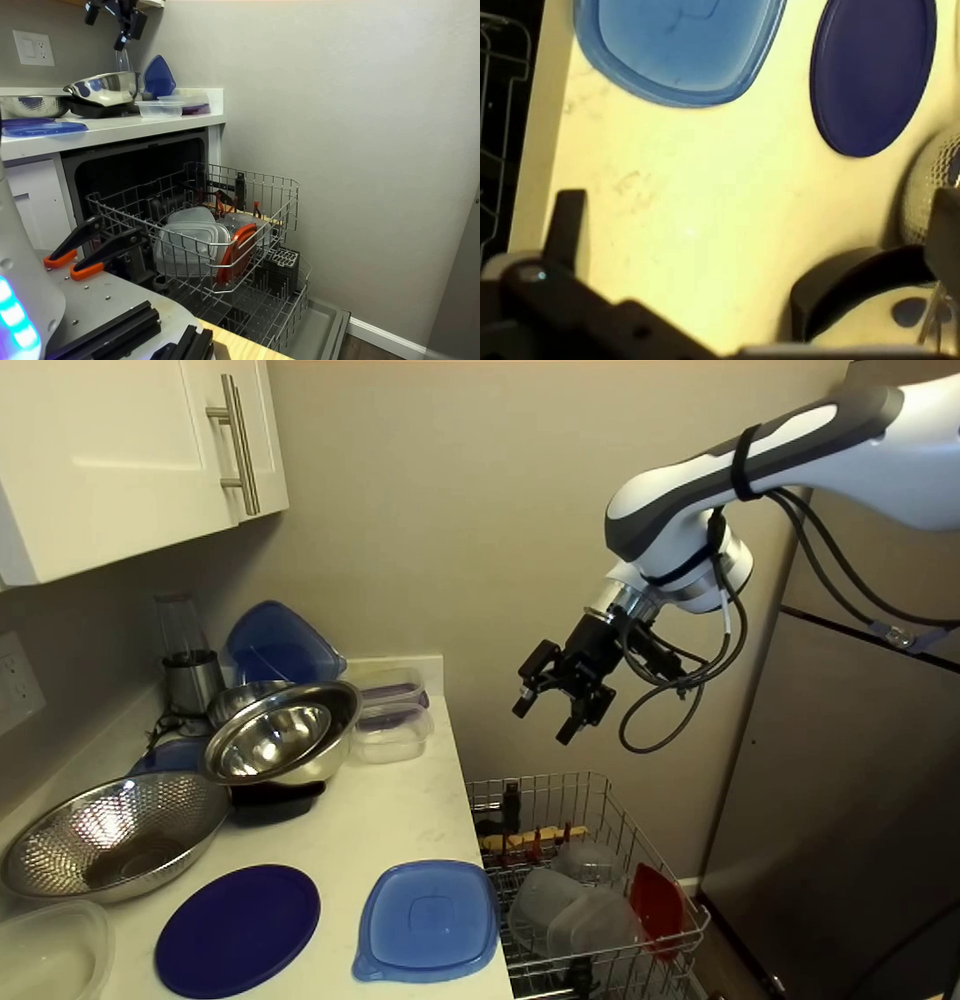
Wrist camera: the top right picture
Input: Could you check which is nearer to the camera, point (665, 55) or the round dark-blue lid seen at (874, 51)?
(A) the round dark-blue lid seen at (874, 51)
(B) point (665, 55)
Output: B
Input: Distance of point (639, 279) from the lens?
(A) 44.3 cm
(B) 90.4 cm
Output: A
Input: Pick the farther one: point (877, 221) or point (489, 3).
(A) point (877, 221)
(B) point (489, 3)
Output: A
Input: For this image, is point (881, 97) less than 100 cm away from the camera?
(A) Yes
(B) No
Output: A
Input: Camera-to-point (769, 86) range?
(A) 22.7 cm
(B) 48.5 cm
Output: B
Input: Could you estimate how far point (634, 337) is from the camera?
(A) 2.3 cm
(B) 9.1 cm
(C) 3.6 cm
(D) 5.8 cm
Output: B
